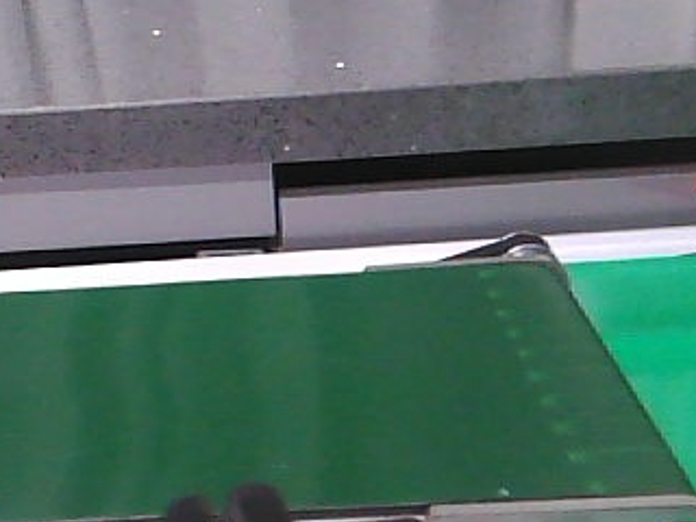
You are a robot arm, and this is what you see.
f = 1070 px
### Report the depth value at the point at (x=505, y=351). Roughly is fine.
15 inches

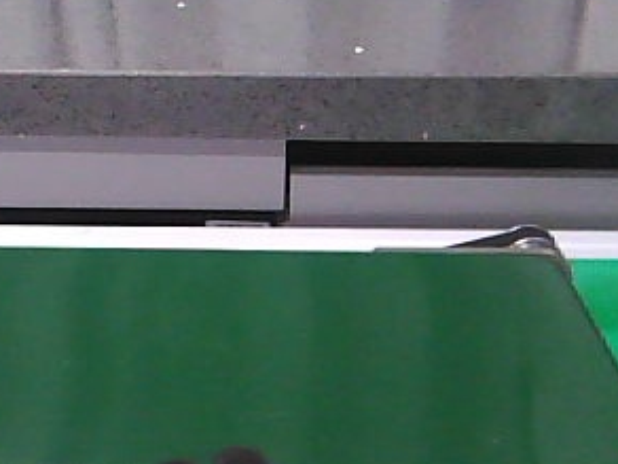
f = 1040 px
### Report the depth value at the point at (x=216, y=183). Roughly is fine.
24 inches

